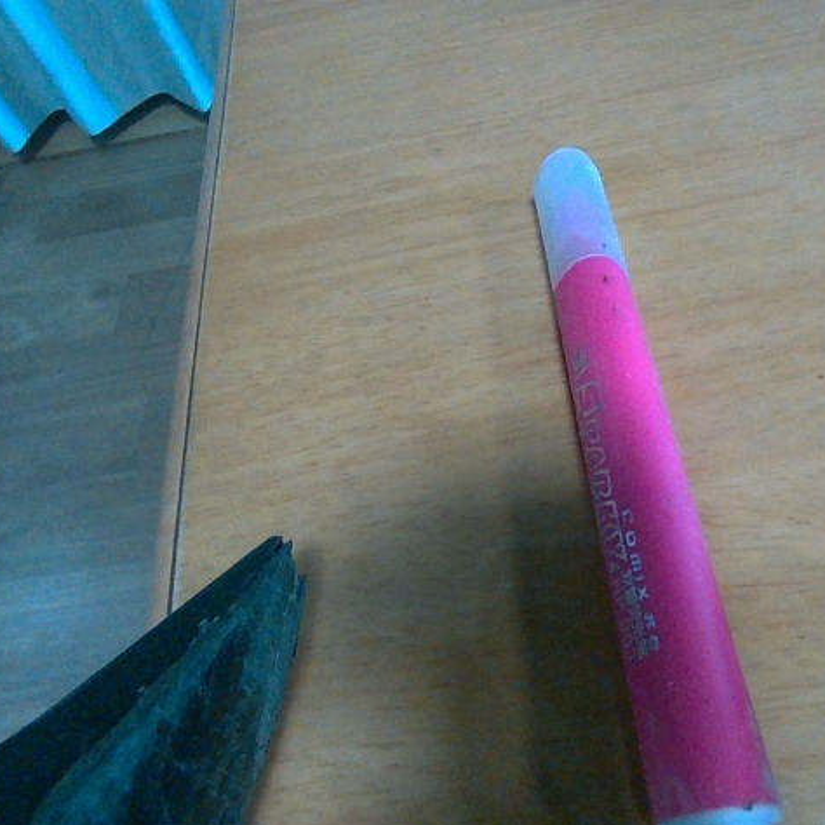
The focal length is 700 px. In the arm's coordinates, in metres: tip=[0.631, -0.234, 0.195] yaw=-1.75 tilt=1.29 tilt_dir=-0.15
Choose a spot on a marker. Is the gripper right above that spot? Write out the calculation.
Marker: pixel (644, 505)
Going straight down, the gripper lands at: (567, 610)
Error right in the picture ≈ 0.012 m
Error up in the picture ≈ 0.007 m
Picture right, in the arm's axes = (cos(yaw), sin(yaw)) = (cos(-1.75), sin(-1.75)) = (-0.178, -0.984)
Picture up, in the arm's axes = (-sin(yaw), cos(yaw)) = (0.984, -0.178)
Move = error right × picture right + error up × picture up = 0.012 × (-0.178, -0.984) + 0.007 × (0.984, -0.178) = (0.005, -0.013) m
New position = tip + move = (0.631, -0.234) + (0.005, -0.013) = (0.636, -0.247) m
Length of the move = √(0.005² + (-0.013)²) = 0.014 m
Lined up (within 0.02 m)? 0.014 < 0.02, so yes
